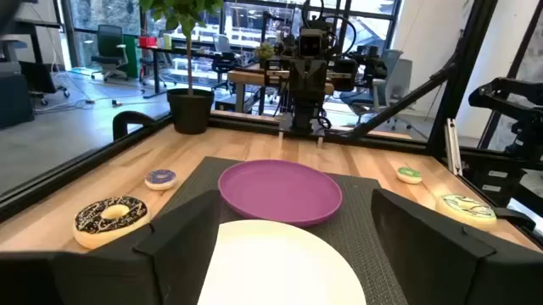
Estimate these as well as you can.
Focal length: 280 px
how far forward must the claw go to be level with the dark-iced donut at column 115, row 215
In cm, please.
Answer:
18.7
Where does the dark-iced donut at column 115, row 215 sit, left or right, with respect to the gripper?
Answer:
left
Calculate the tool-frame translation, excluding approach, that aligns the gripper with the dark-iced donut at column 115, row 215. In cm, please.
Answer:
20.1 left; 12.5 down
